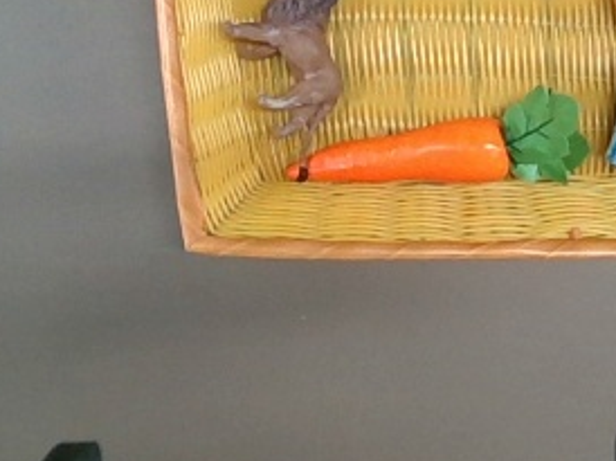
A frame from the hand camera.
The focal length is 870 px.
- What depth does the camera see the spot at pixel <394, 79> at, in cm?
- The camera is 55.4 centimeters from the spot at pixel <394, 79>.
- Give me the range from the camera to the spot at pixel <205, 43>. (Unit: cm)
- About 53.2 centimeters.
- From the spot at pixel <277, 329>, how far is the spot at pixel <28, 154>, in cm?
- Around 20.5 centimeters, point to point.
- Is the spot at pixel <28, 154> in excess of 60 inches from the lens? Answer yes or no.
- No
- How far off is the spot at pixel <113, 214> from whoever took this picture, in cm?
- It's 60.9 centimeters away.
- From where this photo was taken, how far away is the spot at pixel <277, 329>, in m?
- About 0.611 meters from the camera.
